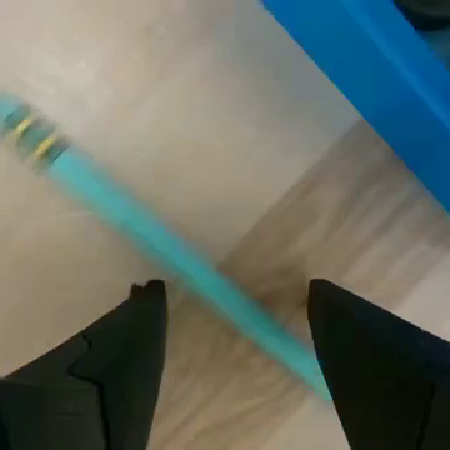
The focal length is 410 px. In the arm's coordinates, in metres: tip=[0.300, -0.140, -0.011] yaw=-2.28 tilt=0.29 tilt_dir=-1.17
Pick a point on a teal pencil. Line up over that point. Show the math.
Teal pencil: at (73, 170)
Where the gripper would land: (230, 294)
Error right in the image: about -0.042 m
Error up in the image: about 0.035 m
Image right, in the arm's axes = (cos(yaw), sin(yaw)) = (cos(-2.28), sin(-2.28)) = (-0.651, -0.759)
Image up, in the arm's axes = (-sin(yaw), cos(yaw)) = (0.759, -0.651)
Move = error right * image right + error up * image up = -0.042 * (-0.651, -0.759) + 0.035 * (0.759, -0.651) = (0.054, 0.009) m
Target = tip + move = (0.300, -0.140) + (0.054, 0.009) = (0.354, -0.131) m
Length of the move = sqrt(0.054^2 + 0.009^2) = 0.055 m
Already lined up (within 0.02 m)? 0.055 >= 0.02, so no
